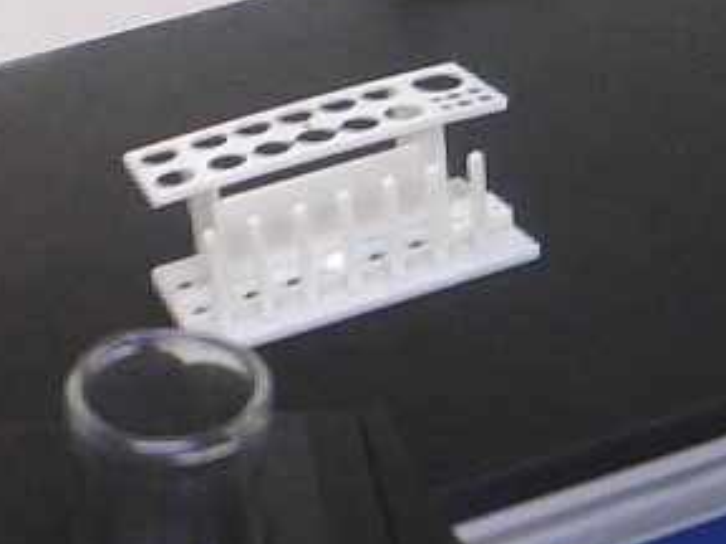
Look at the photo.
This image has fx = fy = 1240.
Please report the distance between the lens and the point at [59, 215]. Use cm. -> It's about 87.9 centimetres away.
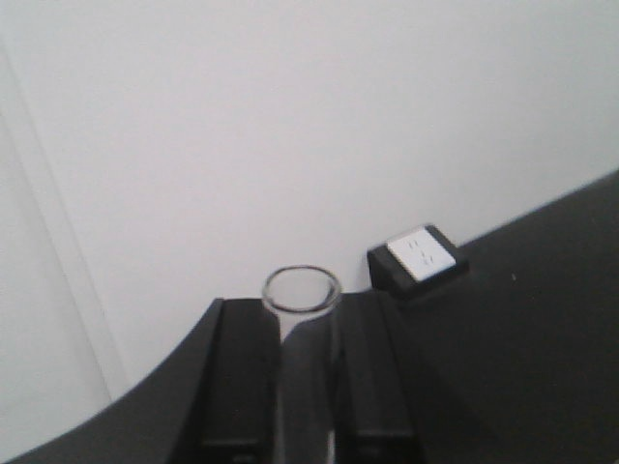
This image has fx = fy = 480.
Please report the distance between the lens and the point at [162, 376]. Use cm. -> It's about 8.3 centimetres away.
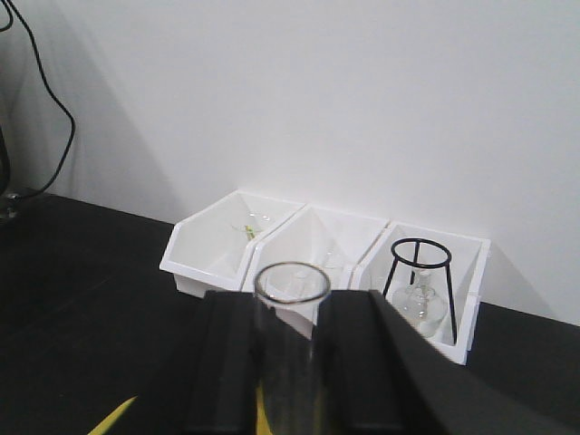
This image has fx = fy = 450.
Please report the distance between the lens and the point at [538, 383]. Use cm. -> It's about 57.2 centimetres away.
